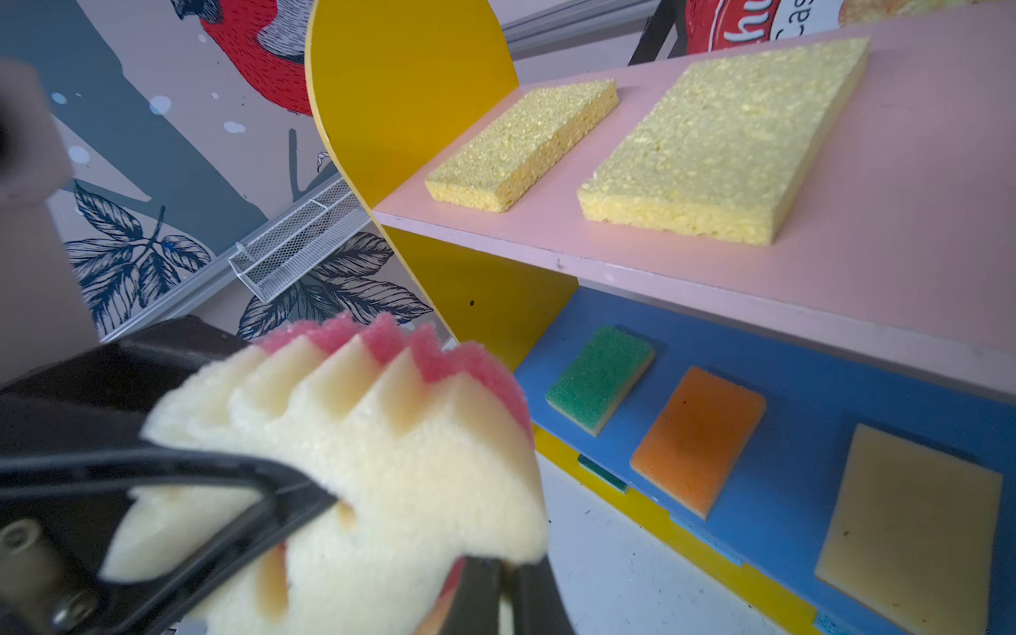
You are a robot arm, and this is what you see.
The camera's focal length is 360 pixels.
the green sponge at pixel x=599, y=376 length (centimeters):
11.9
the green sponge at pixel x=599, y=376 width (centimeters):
6.9
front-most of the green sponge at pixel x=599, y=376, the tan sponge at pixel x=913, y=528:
tan sponge
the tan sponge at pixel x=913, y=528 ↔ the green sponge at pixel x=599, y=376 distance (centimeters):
24.2
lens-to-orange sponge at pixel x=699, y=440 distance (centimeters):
31.8
